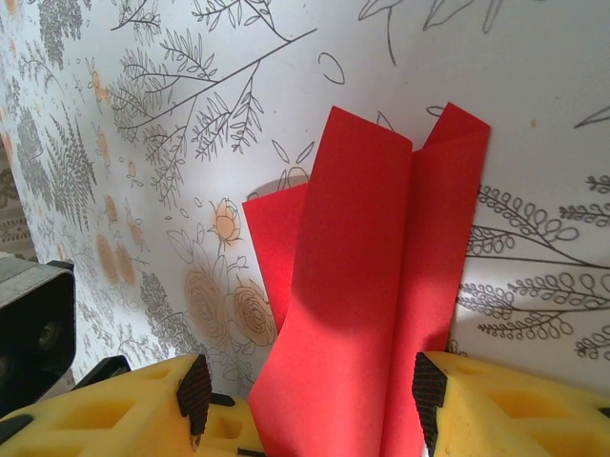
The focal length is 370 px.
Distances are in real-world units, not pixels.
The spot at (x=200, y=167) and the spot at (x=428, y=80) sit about 102 mm from each other.
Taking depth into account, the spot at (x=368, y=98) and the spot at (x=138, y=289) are 215 mm apart.
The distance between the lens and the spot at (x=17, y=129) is 417 mm.
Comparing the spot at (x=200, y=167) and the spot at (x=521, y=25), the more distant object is the spot at (x=200, y=167).
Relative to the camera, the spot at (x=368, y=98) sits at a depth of 90 mm.
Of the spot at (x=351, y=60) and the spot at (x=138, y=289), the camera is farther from the spot at (x=138, y=289).
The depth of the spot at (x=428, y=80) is 79 mm.
